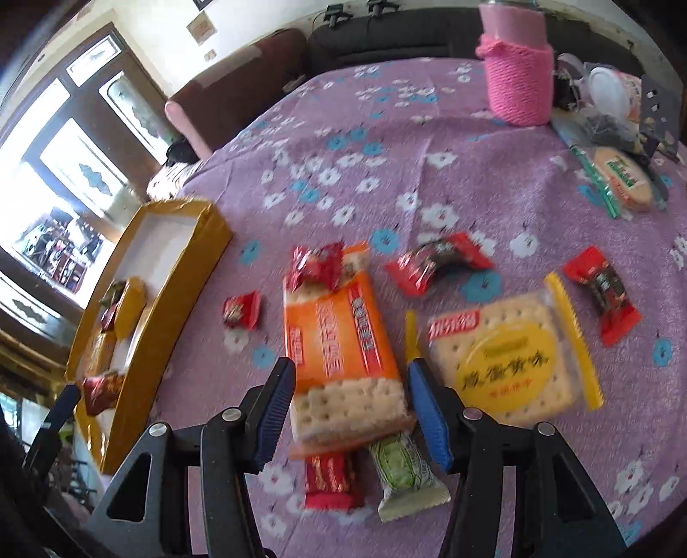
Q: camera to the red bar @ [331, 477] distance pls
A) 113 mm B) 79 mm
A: A
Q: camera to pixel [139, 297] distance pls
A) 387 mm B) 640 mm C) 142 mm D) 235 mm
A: D
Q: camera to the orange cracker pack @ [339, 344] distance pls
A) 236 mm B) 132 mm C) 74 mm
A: B
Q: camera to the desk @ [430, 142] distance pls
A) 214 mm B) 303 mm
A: A
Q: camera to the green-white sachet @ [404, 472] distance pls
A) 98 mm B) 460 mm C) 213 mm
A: A
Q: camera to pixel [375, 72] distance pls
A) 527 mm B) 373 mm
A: B
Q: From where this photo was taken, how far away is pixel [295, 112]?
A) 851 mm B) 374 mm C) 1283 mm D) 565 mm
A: B
